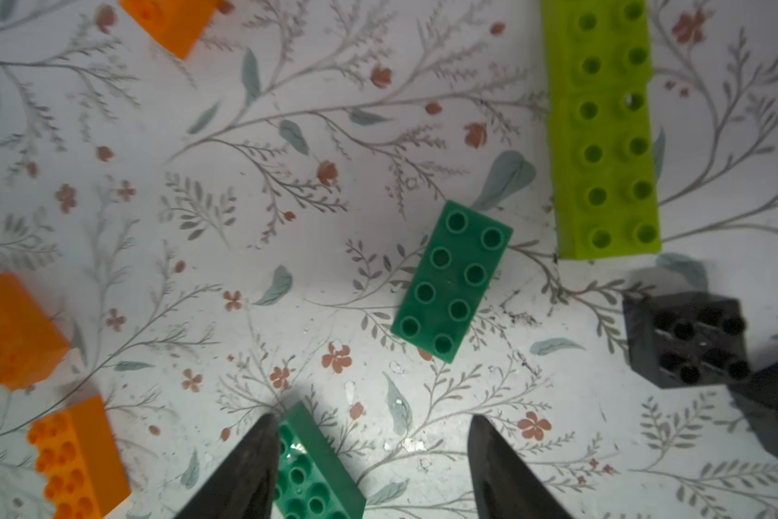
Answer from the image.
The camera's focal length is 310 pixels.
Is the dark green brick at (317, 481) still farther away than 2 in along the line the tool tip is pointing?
no
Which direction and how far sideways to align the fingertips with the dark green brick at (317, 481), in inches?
1.2 in to the left
